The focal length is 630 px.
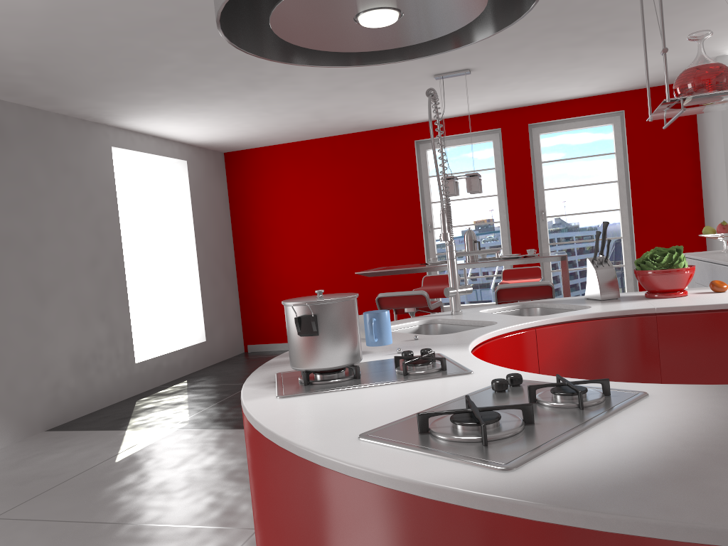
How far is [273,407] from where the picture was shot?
4.31 ft

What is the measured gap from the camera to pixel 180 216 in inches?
289

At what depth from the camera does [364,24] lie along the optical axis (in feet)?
4.22

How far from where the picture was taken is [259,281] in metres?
8.11

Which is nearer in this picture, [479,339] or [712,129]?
[479,339]

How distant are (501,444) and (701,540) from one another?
32 centimetres

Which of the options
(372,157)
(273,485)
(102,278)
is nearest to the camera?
(273,485)

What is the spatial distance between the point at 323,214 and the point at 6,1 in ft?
15.9

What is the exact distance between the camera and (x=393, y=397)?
1.30 m

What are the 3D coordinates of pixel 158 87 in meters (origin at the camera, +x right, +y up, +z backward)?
(-1.60, 1.45, -4.91)

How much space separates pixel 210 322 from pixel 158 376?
3.90 ft

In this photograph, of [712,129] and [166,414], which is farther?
[712,129]

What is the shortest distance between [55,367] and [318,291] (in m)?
4.40

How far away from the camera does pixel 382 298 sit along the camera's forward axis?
465cm

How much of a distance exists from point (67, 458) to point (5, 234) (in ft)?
5.91

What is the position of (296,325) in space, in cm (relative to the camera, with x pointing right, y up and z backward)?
(-16, -12, -146)

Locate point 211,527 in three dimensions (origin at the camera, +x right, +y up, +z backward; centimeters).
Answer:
(-69, -116, -286)

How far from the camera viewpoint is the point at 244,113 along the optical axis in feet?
19.9

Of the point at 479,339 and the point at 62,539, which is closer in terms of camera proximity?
the point at 479,339

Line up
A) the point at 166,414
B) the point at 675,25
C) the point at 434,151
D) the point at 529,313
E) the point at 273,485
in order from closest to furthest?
1. the point at 273,485
2. the point at 434,151
3. the point at 529,313
4. the point at 675,25
5. the point at 166,414

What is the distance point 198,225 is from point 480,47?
406 centimetres

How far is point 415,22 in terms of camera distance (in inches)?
52.3

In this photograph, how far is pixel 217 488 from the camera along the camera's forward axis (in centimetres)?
336
